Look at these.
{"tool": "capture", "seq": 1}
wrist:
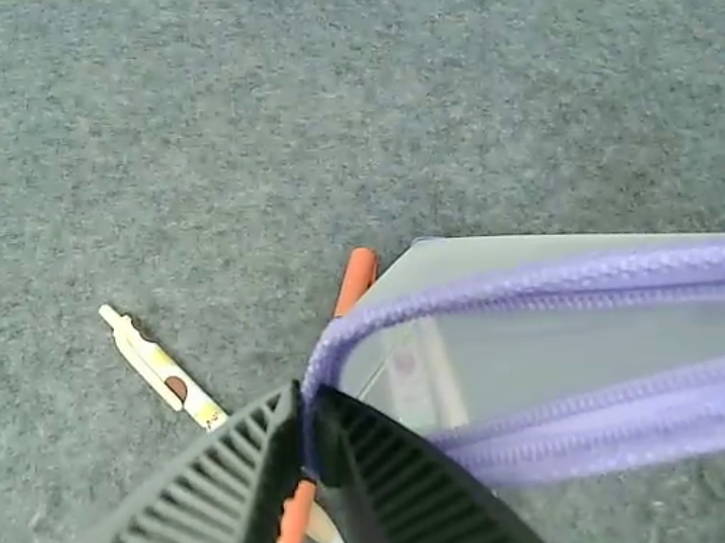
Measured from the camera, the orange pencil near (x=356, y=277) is 11.9 inches away.
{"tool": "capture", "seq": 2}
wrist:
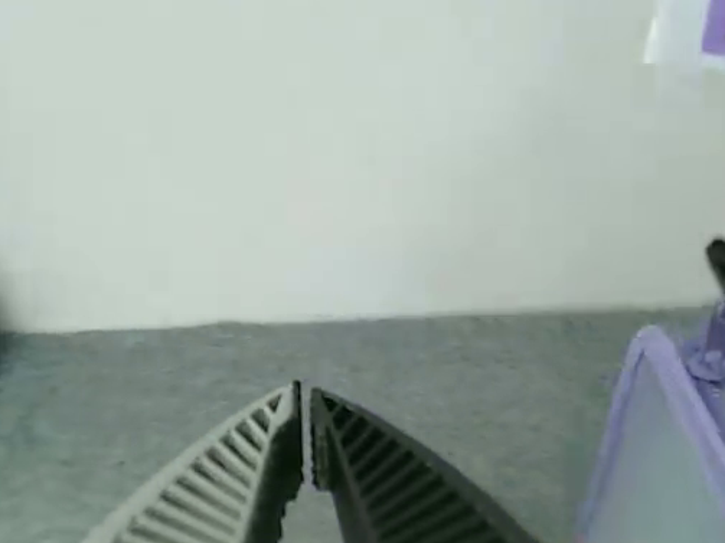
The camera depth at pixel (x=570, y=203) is 18.7 inches.
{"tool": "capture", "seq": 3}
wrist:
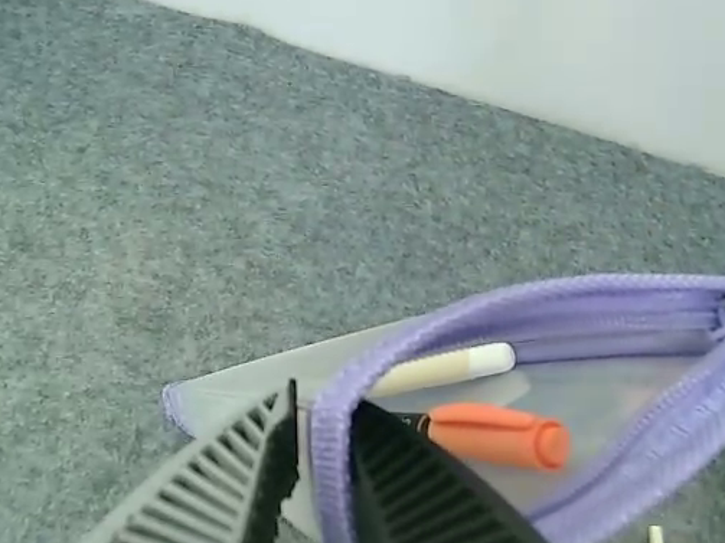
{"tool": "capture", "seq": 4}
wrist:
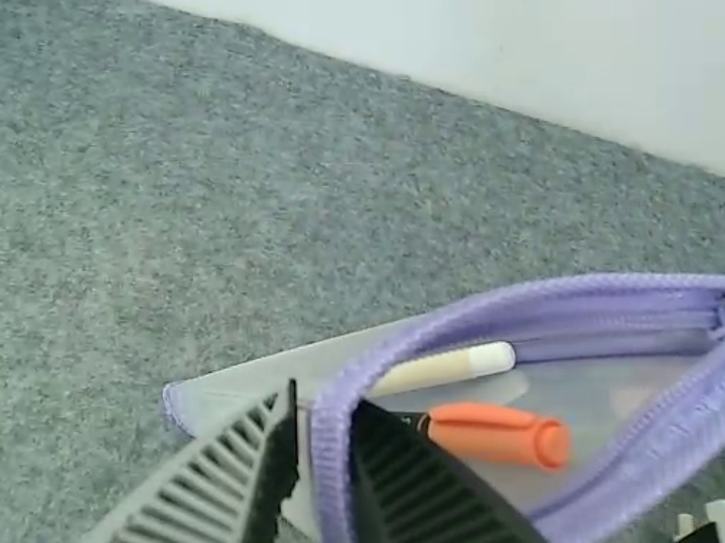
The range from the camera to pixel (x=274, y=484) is 4.1 inches.
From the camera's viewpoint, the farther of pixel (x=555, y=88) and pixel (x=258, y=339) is pixel (x=555, y=88).
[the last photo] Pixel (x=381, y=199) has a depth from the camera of 15.2 inches.
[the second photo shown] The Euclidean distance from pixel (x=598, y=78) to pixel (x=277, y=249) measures 9.8 inches.
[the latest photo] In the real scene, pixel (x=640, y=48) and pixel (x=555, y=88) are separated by 2.1 inches, point to point.
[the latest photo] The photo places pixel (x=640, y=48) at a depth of 15.7 inches.
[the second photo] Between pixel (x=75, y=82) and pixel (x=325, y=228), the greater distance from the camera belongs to pixel (x=325, y=228).
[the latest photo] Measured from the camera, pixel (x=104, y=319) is 12.2 inches away.
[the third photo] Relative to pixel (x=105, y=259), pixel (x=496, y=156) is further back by 3.8 inches.
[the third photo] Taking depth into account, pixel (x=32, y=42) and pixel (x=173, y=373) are 8.9 inches apart.
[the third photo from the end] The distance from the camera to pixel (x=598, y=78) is 16.6 inches.
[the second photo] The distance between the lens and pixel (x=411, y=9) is 15.4 inches.
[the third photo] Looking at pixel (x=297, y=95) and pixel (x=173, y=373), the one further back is pixel (x=297, y=95).
